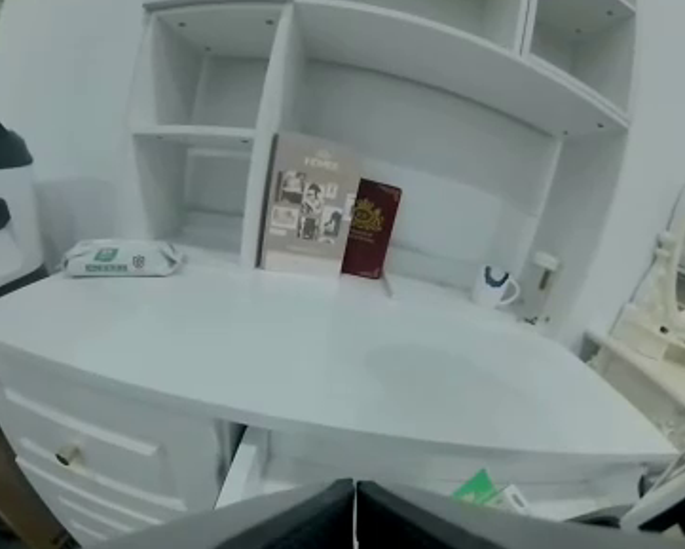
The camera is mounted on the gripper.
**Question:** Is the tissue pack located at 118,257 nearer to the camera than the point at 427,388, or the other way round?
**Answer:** point at 427,388

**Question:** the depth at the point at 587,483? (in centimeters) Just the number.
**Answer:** 28.5

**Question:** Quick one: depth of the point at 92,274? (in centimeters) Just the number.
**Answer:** 37.6

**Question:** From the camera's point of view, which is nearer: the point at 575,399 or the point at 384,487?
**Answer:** point at 384,487

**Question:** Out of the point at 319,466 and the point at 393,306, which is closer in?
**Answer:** point at 319,466

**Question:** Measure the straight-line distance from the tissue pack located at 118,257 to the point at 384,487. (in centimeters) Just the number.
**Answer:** 49.0

